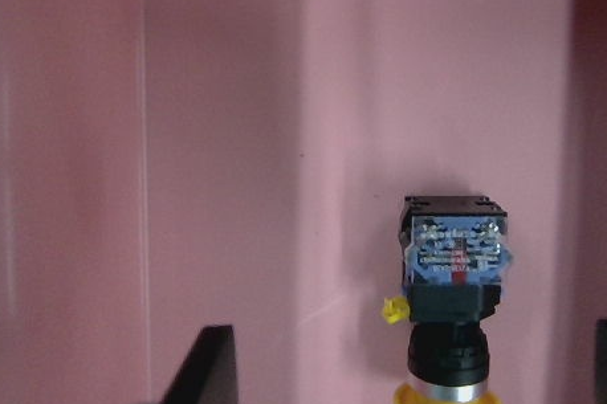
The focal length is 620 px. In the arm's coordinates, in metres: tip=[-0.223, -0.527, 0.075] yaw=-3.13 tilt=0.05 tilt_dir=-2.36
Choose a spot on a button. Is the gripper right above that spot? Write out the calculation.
Button: pixel (455, 307)
Where the gripper would land: (399, 291)
Error right in the image ≈ 0.017 m
Error up in the image ≈ -0.004 m
Image right, in the arm's axes = (cos(yaw), sin(yaw)) = (cos(-3.13), sin(-3.13)) = (-1.000, -0.012)
Image up, in the arm's axes = (-sin(yaw), cos(yaw)) = (0.012, -1.000)
Move = error right × image right + error up × image up = 0.017 × (-1.000, -0.012) + (-0.004) × (0.012, -1.000) = (-0.017, 0.004) m
Target = tip + move = (-0.223, -0.527) + (-0.017, 0.004) = (-0.240, -0.523) m
Length of the move = √((-0.017)² + 0.004²) = 0.017 m
Lined up (within 0.02 m)? 0.017 < 0.02, so yes
